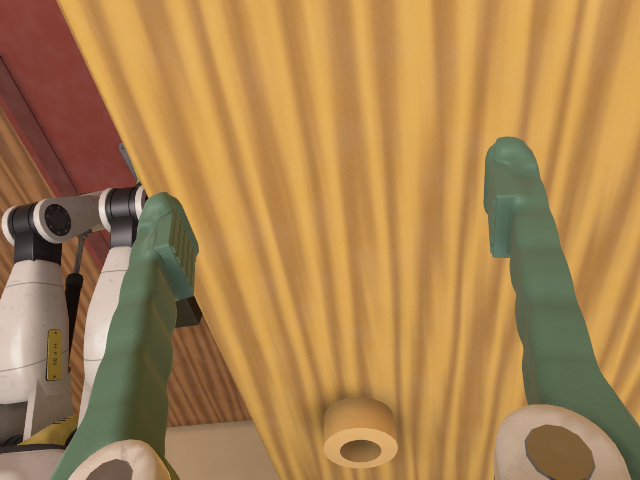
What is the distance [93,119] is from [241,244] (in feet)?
3.44

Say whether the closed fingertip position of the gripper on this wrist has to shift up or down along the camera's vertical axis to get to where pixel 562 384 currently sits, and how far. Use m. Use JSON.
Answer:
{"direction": "down", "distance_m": 0.044}

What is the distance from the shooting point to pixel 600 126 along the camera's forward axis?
34.7cm

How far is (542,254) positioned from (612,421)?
47 millimetres

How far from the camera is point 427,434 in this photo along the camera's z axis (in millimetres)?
607

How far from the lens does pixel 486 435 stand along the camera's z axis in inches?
23.81

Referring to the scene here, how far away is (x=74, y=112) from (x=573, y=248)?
51.70 inches

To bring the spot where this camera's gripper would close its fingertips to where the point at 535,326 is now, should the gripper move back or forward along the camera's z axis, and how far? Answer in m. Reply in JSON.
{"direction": "back", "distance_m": 0.087}

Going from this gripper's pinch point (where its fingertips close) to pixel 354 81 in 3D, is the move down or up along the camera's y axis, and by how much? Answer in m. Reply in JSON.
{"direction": "up", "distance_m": 0.111}

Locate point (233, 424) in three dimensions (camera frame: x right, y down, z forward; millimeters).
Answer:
(-438, 933, 2069)

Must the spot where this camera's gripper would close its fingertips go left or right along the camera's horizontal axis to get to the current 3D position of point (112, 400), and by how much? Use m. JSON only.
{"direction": "left", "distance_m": 0.051}

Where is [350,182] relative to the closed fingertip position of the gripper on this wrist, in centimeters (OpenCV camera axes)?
(2.4, -3.6, 20.6)

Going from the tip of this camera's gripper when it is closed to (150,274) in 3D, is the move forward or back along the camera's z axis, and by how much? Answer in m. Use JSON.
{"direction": "back", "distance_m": 0.043}

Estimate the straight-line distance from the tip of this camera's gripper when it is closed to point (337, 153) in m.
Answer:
0.20

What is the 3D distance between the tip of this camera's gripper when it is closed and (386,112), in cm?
19.8

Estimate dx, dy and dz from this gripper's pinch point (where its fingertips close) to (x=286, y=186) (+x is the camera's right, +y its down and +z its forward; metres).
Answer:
(-0.036, -0.033, 0.209)

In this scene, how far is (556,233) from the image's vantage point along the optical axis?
112 mm

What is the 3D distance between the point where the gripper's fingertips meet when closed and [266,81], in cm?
19.9

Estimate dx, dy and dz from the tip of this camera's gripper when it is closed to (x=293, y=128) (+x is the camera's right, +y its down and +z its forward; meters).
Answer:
(-0.028, -0.079, 0.178)

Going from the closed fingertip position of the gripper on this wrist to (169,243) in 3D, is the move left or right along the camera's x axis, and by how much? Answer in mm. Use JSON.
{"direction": "left", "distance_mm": 58}
